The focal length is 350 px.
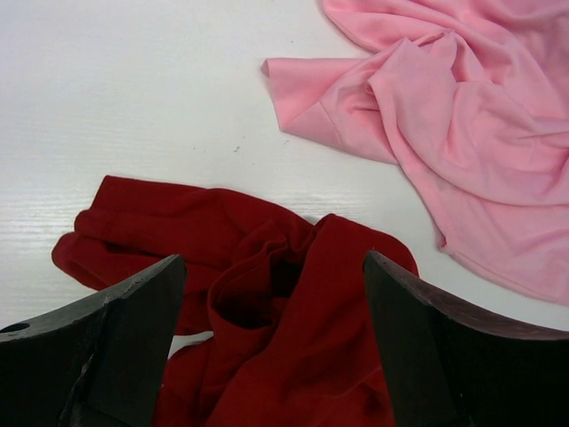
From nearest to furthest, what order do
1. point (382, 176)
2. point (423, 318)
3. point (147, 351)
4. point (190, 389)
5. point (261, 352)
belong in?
point (423, 318), point (147, 351), point (261, 352), point (190, 389), point (382, 176)

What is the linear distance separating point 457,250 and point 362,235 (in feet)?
0.44

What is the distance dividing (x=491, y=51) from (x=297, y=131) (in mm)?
207

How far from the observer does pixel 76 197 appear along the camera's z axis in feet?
0.94

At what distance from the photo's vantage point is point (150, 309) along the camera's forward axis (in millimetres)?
110

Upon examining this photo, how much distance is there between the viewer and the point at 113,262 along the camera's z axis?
0.25 meters

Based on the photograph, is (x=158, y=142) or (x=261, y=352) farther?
(x=158, y=142)

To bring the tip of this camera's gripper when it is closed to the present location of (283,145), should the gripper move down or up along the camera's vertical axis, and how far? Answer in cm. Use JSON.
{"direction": "up", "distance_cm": 8.3}

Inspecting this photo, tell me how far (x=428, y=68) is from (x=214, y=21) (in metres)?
0.20

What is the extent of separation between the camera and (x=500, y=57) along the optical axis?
1.110ft

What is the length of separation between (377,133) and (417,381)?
26.6cm

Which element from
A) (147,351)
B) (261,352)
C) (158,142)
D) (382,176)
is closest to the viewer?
(147,351)

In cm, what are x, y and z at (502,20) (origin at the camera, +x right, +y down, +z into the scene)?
(21.3, -19.3, 34.2)

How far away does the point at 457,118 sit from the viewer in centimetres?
32.9

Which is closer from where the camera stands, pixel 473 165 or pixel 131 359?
pixel 131 359

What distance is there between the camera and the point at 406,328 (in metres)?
0.10

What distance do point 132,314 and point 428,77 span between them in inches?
12.28

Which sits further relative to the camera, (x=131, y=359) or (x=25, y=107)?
(x=25, y=107)

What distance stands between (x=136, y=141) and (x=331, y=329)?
0.22 metres

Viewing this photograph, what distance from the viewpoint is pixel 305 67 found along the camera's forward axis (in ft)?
1.01

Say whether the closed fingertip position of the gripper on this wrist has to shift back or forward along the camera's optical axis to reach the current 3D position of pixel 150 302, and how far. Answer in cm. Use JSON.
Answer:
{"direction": "back", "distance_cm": 3.9}

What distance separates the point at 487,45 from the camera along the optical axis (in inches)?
13.16

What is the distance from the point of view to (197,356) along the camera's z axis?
0.28 m

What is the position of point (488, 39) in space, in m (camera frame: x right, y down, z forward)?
(0.195, -0.170, 0.334)

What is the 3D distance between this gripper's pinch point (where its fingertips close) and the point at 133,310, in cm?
6.4

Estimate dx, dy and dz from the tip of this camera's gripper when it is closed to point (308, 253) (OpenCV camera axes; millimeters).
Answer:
(21, 7, 95)

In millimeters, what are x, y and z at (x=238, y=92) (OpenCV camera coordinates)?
(-42, -110, 313)
